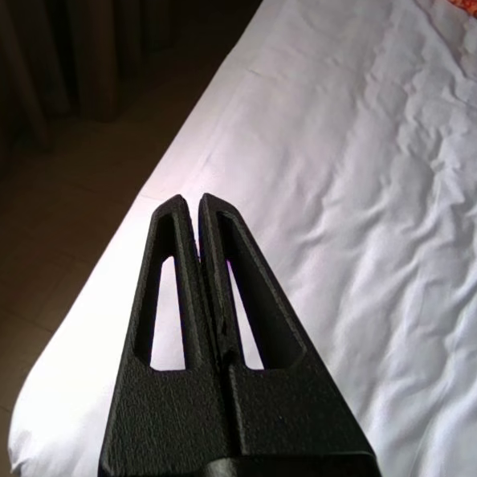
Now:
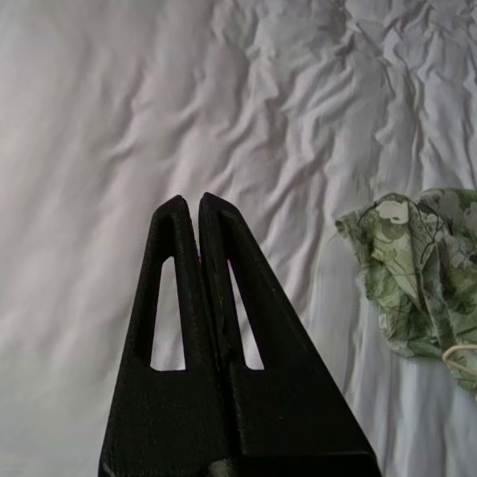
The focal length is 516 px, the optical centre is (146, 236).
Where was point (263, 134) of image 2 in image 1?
[449, 234]
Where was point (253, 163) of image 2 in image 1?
[439, 259]
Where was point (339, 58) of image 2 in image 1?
out of view
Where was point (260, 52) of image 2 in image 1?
[445, 165]
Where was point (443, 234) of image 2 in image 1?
out of view
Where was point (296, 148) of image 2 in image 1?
out of view
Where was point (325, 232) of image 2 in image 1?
out of view
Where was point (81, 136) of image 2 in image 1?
[277, 223]
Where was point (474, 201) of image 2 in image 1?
out of view
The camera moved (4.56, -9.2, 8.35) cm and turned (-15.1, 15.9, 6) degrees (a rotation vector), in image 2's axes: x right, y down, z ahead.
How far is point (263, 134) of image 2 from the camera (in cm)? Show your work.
Match in image 1: (449, 234)
Lens distortion: small
Without the rotation = (449, 234) rotated by (15.1, -15.9, -6) degrees = (279, 79)
Parallax in y = 79 - 134 = -55 px
Pixels from centre = 79 - 236 = -157 px
Depth = (focal length * move down - pixels from centre * move ahead) / parallax = (516 * (-9.2) - (-157) * 8.35) / (-55) = (-4747.2 - (-1310.95)) / (-55) = -3436.25 / (-55) = 62.5 cm
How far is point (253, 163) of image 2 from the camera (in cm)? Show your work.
Match in image 1: (439, 259)
Lens distortion: small
Without the rotation = (439, 259) rotated by (15.1, -15.9, -6) degrees = (271, 104)
Parallax in y = 104 - 163 = -59 px
Pixels from centre = 104 - 236 = -132 px
Depth = (focal length * move down - pixels from centre * move ahead) / parallax = (516 * (-9.2) - (-132) * 8.35) / (-59) = (-4747.2 - (-1102.2)) / (-59) = -3645 / (-59) = 61.8 cm
